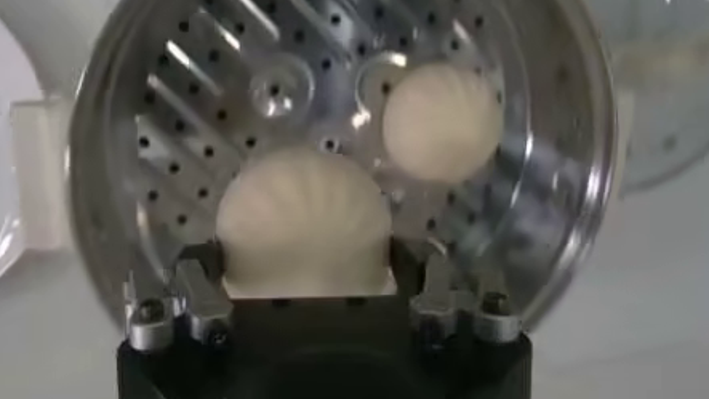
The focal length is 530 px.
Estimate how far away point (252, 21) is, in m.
0.322
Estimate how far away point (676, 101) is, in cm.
55.6
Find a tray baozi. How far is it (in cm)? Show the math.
Position in the image: (444, 119)
Edge pixels: (384, 104), (498, 142)
Span in pixels = √((498 - 384)² + (142 - 104)²) = 120 px
Actual span ≈ 7.2 cm
Depth = focal length × actual span / span in pixels = 530 × 7.2 / 120 = 31.8 cm
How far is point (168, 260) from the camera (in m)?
0.351
